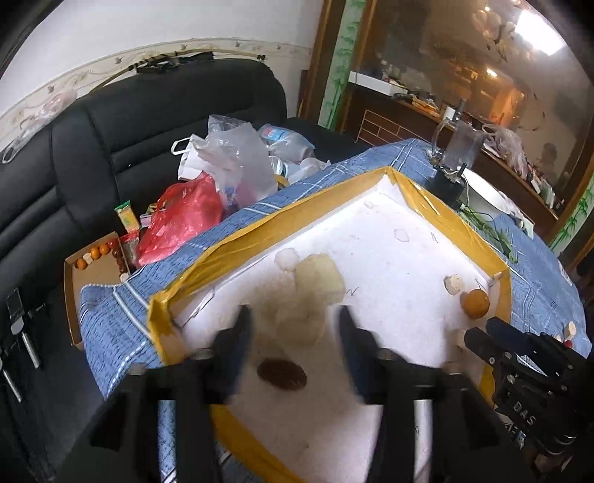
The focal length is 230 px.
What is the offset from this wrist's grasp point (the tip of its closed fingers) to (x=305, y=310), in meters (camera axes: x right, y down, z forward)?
(0.008, 0.008, 0.034)

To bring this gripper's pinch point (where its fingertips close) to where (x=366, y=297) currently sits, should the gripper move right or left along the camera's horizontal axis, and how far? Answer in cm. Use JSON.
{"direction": "right", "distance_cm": 6.0}

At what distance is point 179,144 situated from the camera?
0.640m

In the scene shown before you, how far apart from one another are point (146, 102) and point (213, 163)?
393mm

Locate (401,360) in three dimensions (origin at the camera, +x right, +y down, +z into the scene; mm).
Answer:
(39, 40, 70)

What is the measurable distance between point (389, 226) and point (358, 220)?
0.043m

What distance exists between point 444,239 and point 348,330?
9.77 inches

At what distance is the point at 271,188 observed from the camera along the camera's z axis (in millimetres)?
596

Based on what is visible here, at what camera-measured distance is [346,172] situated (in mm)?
312

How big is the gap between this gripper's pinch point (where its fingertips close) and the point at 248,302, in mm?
44

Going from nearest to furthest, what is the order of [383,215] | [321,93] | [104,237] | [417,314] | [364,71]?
[417,314], [383,215], [104,237], [364,71], [321,93]

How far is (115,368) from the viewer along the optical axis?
10.0 cm

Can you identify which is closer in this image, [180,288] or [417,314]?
[180,288]

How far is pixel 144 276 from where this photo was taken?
0.164 metres

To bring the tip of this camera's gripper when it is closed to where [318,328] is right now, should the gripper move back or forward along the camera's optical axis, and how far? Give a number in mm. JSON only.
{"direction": "forward", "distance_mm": 27}

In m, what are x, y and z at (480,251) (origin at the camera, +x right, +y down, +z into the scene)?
(0.243, 0.000, 0.227)

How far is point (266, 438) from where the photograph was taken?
4.04 inches

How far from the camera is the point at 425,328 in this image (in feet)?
0.566

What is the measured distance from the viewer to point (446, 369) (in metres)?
0.064

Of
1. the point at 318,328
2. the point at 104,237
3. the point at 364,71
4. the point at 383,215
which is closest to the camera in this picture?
the point at 318,328

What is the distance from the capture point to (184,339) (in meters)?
0.128

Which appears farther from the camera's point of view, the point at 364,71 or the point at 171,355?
the point at 364,71

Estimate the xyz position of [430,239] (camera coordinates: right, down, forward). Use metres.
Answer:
(0.173, -0.015, 0.255)

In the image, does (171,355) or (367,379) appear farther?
(171,355)

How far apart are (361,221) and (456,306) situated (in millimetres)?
144

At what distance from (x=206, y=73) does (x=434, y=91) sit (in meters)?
1.021

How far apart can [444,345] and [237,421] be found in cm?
18.0
